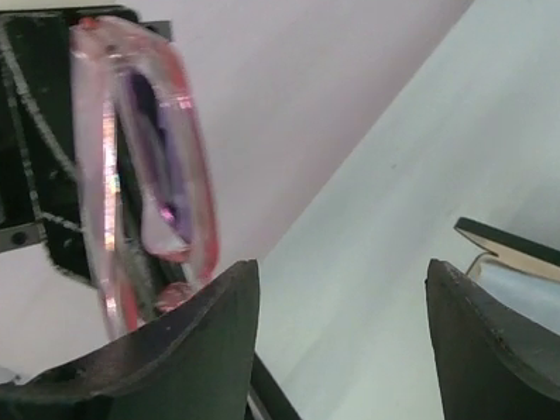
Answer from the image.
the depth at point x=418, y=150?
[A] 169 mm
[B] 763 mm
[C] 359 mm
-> B
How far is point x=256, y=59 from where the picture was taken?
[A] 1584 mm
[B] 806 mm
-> B
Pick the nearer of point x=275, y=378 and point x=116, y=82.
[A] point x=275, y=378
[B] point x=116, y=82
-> B
